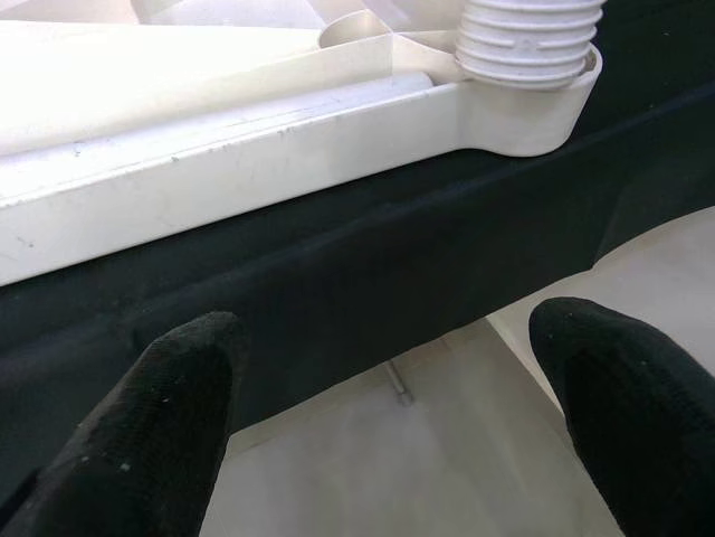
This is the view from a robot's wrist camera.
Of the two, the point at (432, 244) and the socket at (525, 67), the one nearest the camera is the socket at (525, 67).
